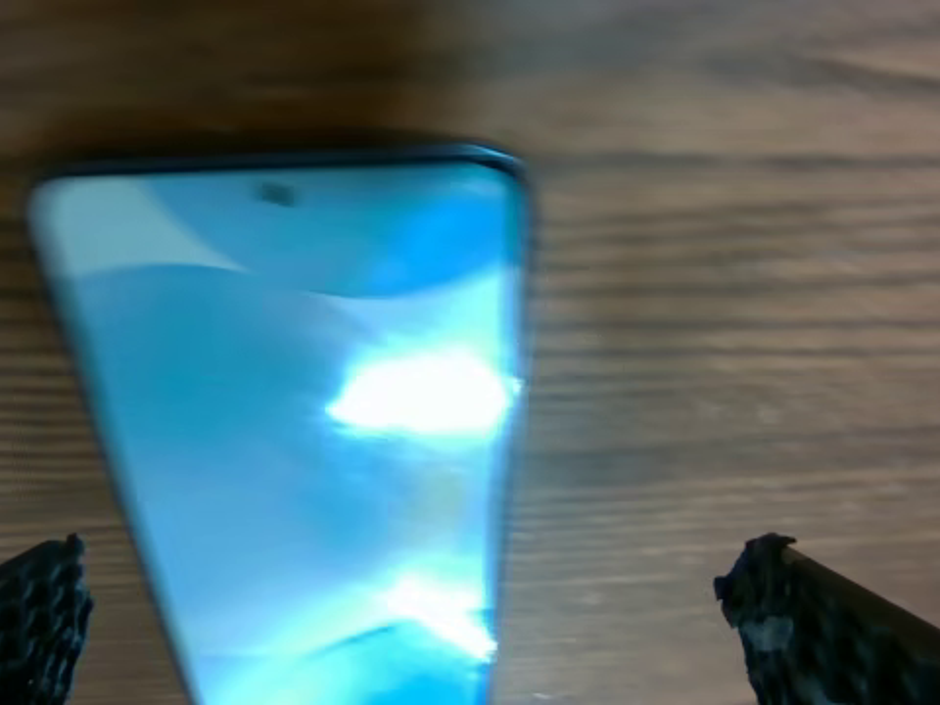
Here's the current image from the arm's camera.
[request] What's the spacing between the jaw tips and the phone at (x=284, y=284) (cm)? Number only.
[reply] 4.7
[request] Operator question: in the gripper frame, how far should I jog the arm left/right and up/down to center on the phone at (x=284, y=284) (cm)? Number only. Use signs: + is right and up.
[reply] [-1.6, 3.8]
